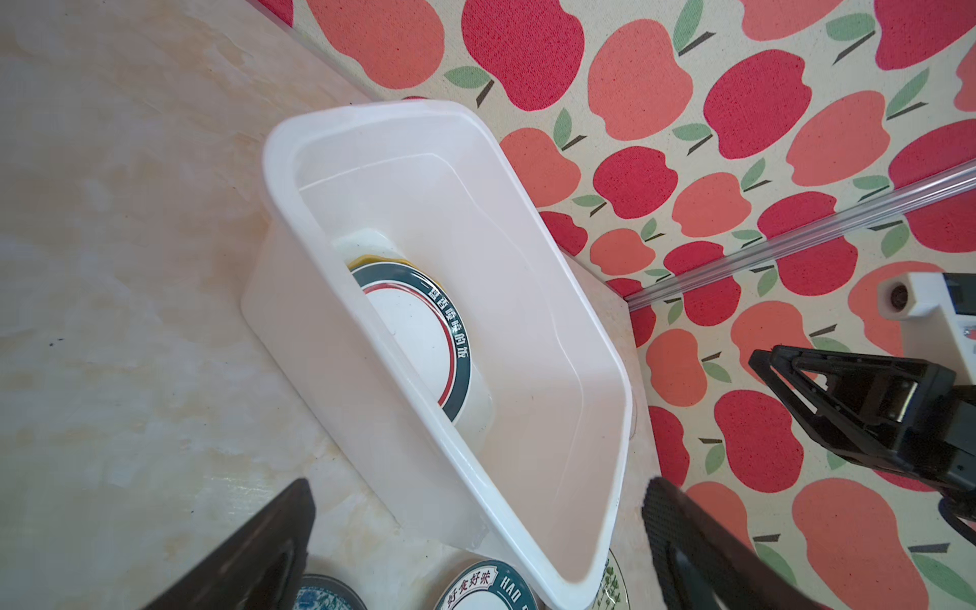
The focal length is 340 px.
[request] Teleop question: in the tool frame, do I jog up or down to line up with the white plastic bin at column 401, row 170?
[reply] up
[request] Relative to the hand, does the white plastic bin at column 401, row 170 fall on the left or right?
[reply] left
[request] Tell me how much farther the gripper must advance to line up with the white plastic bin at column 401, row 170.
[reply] ~10.8in
